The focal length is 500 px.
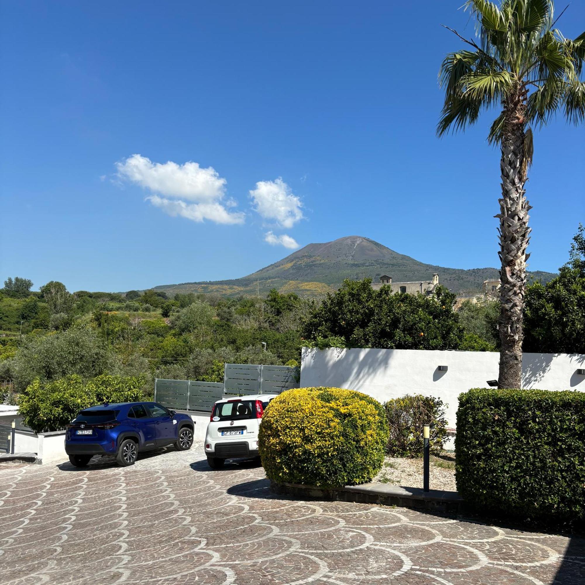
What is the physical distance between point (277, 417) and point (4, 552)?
4.08 m

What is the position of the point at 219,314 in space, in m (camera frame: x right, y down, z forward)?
(-10.94, 3.27, 74.69)

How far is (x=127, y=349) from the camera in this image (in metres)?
51.9

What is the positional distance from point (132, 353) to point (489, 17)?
150 feet

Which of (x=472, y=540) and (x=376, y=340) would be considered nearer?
(x=472, y=540)

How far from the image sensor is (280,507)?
7.32 m

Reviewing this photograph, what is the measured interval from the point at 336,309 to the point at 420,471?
27.2ft

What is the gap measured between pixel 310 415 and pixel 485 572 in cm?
339

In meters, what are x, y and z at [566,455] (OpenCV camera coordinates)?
(3.11, 1.85, 5.65)

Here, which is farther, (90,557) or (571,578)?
(90,557)

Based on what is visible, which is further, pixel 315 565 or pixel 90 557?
pixel 90 557

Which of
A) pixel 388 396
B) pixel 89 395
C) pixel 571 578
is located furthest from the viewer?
pixel 89 395

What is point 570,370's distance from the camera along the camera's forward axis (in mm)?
11859

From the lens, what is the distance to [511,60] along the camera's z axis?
390 inches

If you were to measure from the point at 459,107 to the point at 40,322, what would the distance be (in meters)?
73.8

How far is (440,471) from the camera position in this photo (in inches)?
359

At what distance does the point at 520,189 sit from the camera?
9609mm

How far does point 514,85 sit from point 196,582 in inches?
391

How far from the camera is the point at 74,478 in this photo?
12.0 m

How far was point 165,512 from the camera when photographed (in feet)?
25.6

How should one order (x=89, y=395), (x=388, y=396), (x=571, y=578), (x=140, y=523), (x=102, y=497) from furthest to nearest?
(x=89, y=395), (x=388, y=396), (x=102, y=497), (x=140, y=523), (x=571, y=578)

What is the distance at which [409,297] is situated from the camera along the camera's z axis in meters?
17.3

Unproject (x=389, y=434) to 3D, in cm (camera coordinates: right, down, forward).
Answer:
(199, 290, 1020)
